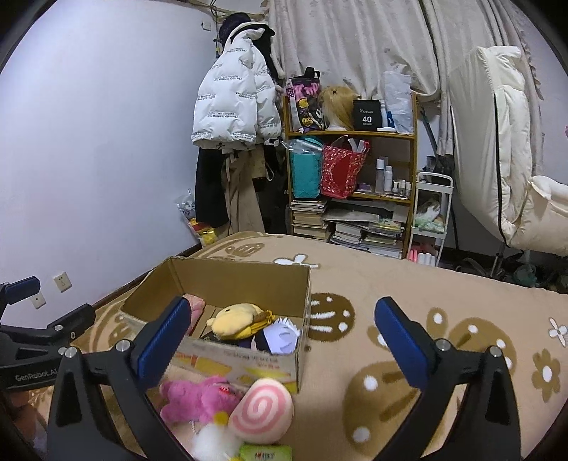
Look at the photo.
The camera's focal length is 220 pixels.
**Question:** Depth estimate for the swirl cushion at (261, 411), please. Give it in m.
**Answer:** Somewhere near 0.171 metres.

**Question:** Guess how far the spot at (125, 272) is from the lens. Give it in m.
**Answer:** It's 1.020 metres away.

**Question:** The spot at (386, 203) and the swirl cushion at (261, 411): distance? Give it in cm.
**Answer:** That's roughly 114.1 centimetres.

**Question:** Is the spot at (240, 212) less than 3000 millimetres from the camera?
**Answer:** yes

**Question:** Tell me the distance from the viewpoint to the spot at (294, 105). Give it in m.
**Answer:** Somewhere near 1.003 metres.

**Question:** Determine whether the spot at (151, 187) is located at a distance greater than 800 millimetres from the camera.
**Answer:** yes

